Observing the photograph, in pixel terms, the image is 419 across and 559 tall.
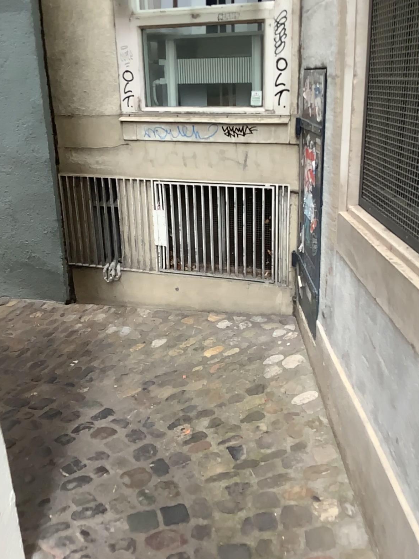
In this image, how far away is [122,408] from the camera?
269 centimetres

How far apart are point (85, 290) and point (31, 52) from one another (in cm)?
156

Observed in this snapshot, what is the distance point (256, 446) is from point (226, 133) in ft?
5.64

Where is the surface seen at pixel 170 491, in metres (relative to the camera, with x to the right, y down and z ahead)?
(-0.14, 0.78, 2.14)

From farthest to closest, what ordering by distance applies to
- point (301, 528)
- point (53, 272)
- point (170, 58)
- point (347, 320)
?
point (53, 272) > point (170, 58) > point (347, 320) > point (301, 528)

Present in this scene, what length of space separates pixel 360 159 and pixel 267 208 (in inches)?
52.8

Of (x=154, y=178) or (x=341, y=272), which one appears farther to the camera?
(x=154, y=178)

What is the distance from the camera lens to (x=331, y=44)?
2246 millimetres

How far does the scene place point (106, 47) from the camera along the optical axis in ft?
10.7

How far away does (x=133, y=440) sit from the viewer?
8.01 ft

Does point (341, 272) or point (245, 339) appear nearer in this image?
point (341, 272)

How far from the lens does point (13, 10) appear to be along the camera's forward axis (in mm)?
3352

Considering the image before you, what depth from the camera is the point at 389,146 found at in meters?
1.75

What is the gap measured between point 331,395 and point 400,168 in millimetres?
1075

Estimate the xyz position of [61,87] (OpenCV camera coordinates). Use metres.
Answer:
(-0.92, -1.19, 3.48)

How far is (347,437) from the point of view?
2.12m

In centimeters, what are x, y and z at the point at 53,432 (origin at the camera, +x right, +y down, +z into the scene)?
(-68, 67, 252)

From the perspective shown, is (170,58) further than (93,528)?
Yes

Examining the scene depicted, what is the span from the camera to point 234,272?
3.54 meters

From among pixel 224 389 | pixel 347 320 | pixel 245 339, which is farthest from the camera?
pixel 245 339

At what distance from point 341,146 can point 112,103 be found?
69.1 inches

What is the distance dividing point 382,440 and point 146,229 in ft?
7.31

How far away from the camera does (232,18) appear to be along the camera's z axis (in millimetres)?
2924
